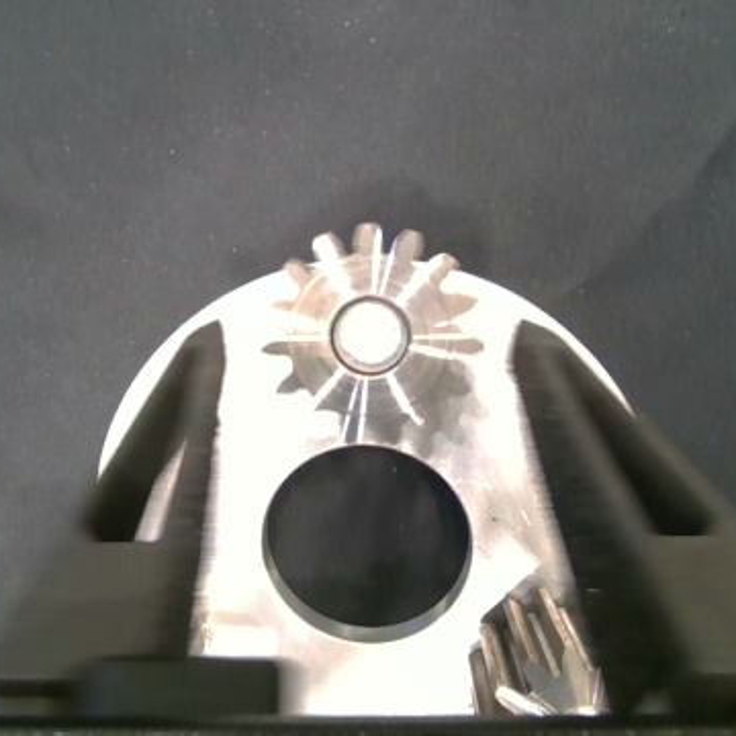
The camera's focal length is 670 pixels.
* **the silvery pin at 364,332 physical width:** 0.6 in.
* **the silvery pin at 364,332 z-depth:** 4.6 in.
